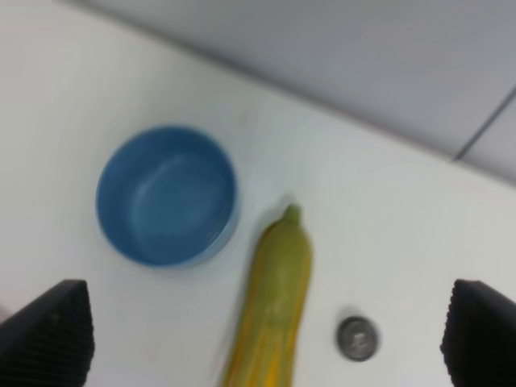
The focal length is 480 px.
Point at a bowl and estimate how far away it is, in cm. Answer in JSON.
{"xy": [167, 195], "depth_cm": 44.8}
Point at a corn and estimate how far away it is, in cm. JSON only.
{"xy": [278, 298], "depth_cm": 38.2}
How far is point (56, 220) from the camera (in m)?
0.461
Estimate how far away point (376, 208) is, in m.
0.408
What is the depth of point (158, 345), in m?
0.412
